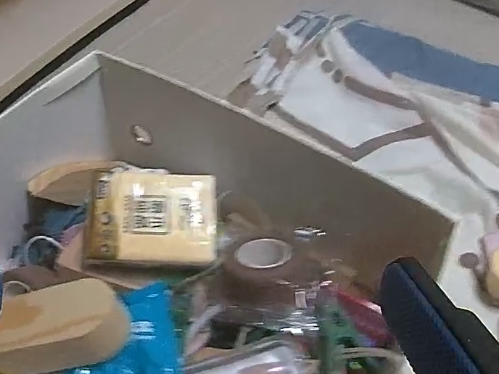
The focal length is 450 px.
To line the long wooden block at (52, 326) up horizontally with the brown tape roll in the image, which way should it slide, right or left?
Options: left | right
right
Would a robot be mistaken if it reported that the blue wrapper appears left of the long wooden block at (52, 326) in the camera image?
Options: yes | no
yes
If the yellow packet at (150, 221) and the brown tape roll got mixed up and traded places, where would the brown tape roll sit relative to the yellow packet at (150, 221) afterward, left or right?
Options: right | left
left
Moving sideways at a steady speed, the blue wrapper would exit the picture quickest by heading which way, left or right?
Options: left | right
left
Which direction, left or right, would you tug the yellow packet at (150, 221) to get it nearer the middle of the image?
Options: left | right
right
